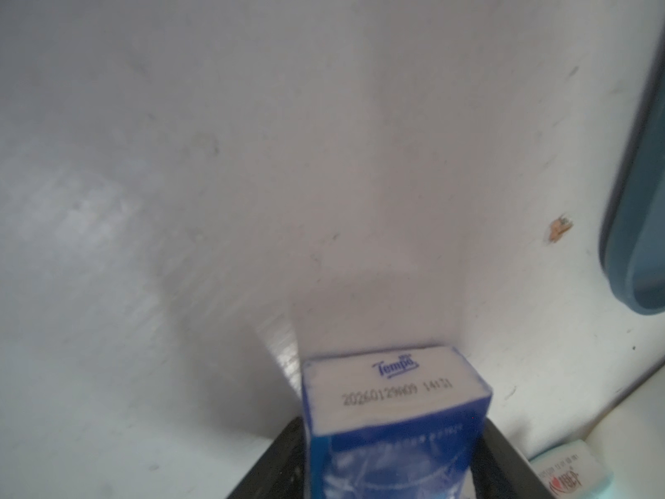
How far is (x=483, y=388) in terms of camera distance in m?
0.074

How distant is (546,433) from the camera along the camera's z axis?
0.452 ft

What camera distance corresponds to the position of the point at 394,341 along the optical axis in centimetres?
8.9

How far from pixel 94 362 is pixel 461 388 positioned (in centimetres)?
9.2

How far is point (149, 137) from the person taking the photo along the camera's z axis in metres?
0.059

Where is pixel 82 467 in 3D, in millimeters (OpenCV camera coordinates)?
(-65, 54, 81)

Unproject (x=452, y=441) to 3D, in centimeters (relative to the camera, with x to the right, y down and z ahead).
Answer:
(3.3, 4.9, 7.1)

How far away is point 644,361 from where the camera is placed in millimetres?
137

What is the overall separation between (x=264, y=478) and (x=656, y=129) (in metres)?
0.145

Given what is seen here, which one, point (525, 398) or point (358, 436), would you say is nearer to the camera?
point (358, 436)

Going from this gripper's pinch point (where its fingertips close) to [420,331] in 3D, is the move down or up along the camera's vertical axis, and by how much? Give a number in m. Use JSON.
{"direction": "up", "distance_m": 0.029}

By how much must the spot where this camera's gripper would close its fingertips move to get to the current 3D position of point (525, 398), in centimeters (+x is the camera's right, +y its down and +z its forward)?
(7.9, 1.2, 2.8)

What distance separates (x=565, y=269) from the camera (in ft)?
0.313

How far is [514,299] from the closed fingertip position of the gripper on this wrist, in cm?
6.6

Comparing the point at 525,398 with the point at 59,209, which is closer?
the point at 59,209

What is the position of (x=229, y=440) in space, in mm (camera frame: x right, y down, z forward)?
(-31, 55, 89)

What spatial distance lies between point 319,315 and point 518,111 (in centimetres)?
7.6

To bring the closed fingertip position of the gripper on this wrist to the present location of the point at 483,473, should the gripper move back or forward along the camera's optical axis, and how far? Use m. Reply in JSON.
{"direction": "back", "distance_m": 0.022}

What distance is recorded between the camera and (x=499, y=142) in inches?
2.87

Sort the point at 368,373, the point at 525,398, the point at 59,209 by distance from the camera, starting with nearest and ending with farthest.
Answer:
1. the point at 59,209
2. the point at 368,373
3. the point at 525,398

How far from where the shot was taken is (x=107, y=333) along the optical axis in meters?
0.070

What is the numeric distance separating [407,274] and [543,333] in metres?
0.074

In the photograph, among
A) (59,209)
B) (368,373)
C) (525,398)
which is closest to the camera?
(59,209)

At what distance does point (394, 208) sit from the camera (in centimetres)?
7.3

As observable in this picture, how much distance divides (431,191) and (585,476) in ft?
0.647

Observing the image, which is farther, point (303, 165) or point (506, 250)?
point (506, 250)

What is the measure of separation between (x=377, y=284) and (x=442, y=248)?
0.022 metres
